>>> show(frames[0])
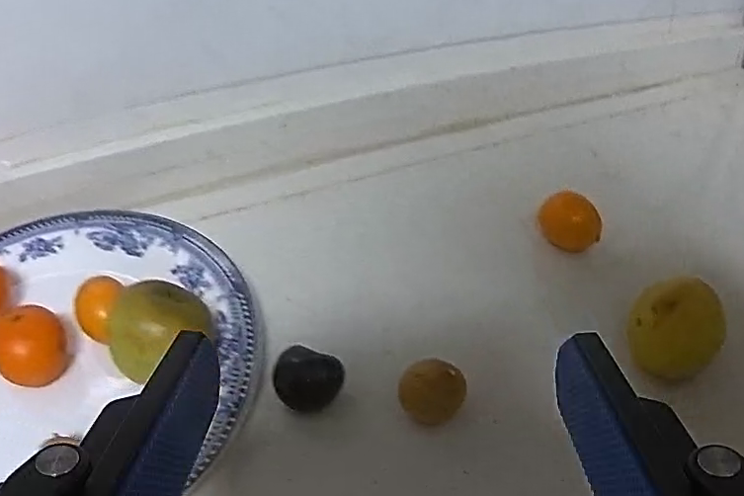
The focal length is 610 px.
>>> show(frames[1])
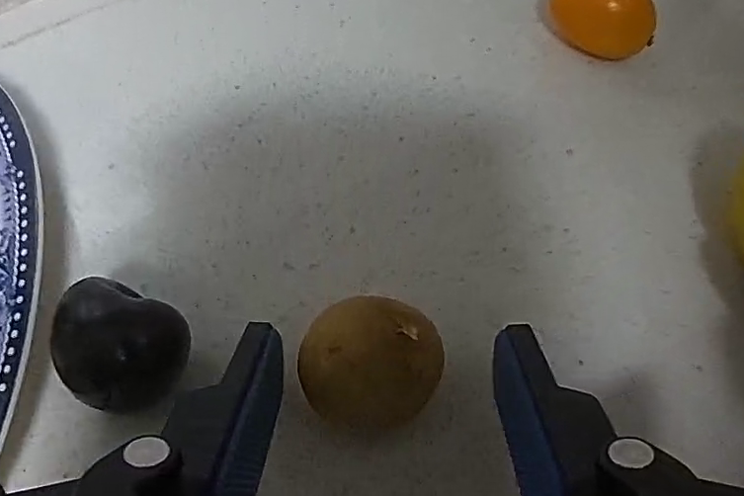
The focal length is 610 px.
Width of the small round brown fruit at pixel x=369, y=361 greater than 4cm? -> nope
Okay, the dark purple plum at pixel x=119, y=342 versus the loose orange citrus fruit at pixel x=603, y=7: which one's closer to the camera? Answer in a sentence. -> That's the dark purple plum.
